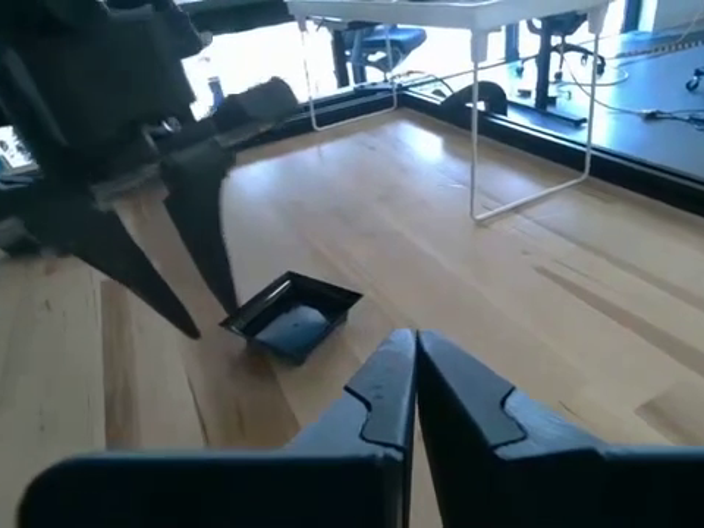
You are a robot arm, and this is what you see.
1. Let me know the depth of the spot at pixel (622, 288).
About 11.1 in.
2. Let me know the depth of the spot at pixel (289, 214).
About 16.9 in.
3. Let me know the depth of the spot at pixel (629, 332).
About 9.9 in.
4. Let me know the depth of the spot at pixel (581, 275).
About 11.8 in.
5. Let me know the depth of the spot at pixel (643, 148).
About 96.4 in.
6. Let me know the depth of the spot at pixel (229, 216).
About 17.6 in.
